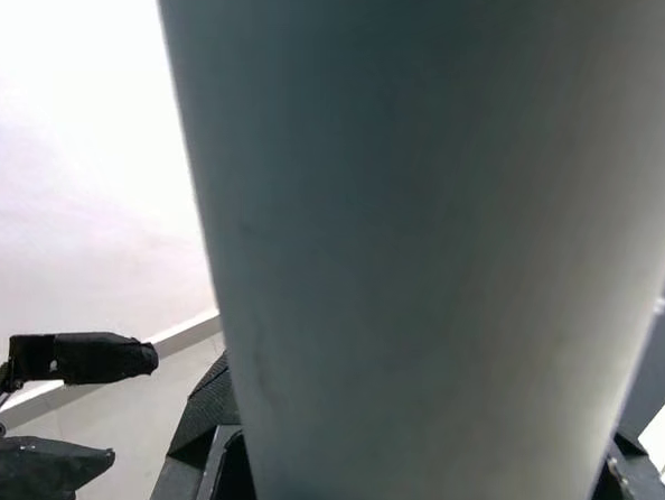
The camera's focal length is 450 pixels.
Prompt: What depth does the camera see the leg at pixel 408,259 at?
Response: 1.8 in

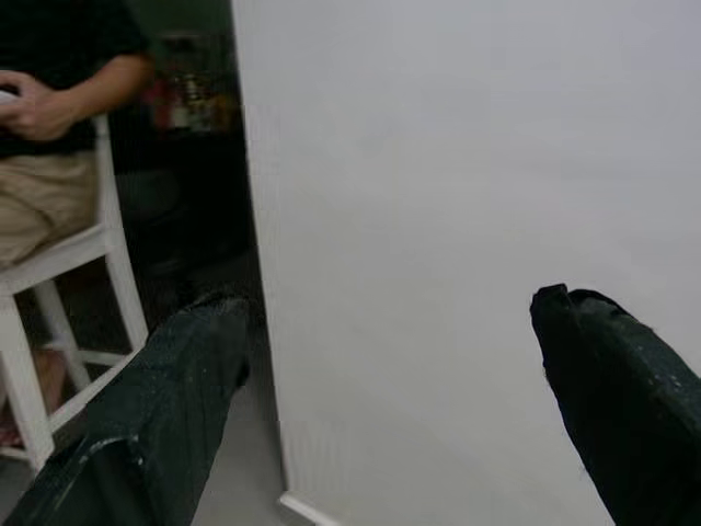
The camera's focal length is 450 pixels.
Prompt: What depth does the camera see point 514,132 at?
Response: 18.4 in

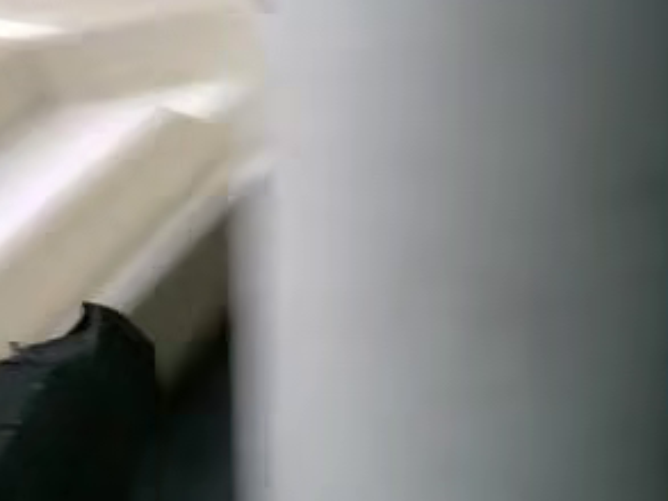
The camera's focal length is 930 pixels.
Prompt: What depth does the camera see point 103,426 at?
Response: 3.5 in

